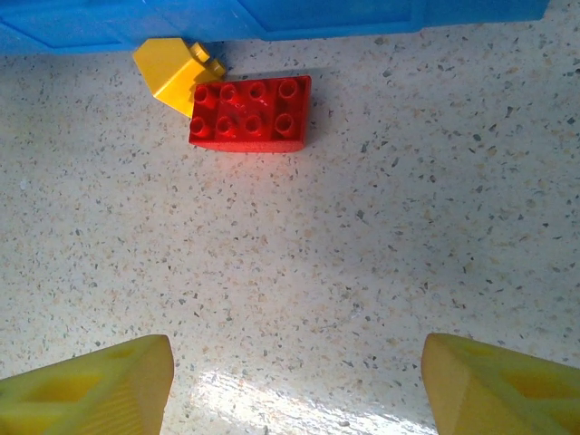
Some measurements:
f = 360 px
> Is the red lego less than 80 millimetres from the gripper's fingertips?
No.
